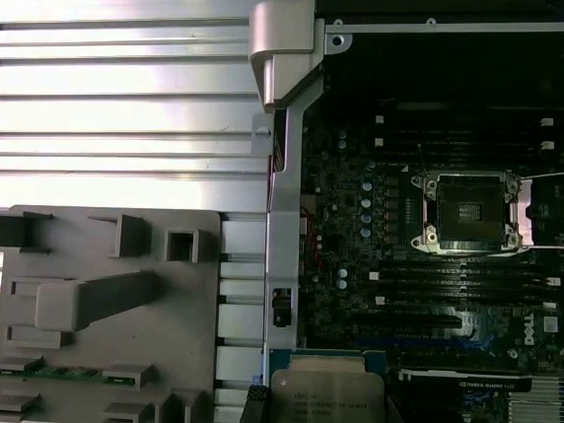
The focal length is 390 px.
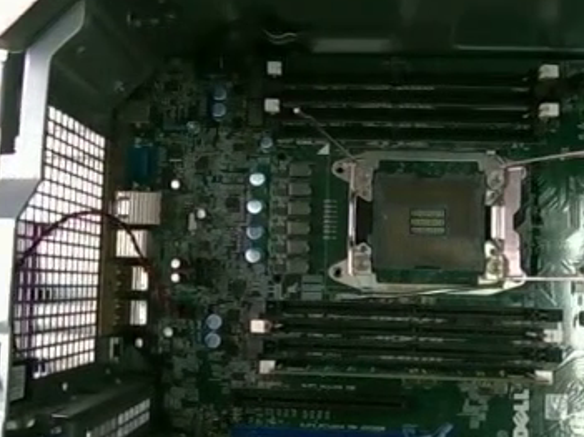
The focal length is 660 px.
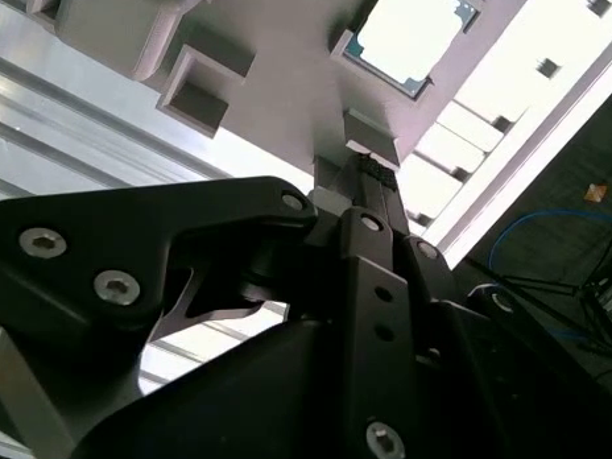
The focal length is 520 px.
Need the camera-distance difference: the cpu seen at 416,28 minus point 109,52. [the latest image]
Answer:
About 0.112 meters
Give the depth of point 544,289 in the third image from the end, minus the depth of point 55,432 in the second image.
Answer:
0.085 meters
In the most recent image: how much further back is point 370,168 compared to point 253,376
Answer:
About 0.116 meters
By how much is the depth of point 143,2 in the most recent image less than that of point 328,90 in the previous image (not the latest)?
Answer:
0.214 meters
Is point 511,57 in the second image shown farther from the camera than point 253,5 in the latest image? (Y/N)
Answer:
Y
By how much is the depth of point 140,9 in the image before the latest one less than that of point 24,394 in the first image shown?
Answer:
0.074 meters
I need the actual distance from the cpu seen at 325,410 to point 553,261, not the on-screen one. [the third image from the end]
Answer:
About 0.304 meters
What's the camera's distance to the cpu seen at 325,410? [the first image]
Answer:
About 0.130 meters
